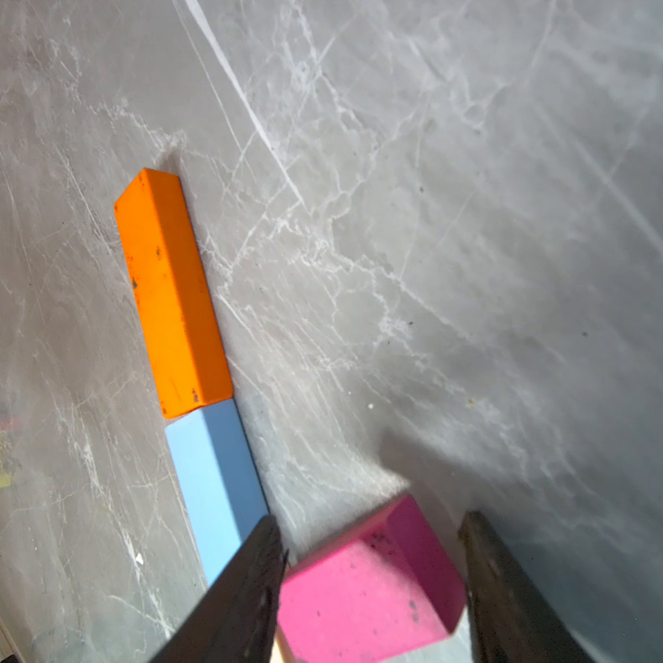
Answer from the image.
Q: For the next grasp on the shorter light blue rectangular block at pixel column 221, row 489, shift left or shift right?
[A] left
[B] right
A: A
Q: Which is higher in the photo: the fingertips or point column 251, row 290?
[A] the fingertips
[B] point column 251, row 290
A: B
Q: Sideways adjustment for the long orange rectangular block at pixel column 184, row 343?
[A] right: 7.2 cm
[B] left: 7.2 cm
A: B
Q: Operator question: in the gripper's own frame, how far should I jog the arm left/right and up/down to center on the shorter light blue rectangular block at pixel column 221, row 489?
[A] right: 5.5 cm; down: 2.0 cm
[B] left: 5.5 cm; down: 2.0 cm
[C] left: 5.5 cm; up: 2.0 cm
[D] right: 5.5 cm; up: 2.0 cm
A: B
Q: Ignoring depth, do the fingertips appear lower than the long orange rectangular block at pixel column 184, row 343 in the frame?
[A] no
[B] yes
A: B
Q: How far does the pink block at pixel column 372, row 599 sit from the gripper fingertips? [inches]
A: 0.7 in
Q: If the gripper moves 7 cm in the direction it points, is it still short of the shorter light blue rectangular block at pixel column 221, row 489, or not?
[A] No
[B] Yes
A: A
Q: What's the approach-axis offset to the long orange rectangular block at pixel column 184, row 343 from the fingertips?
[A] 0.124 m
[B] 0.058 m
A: B
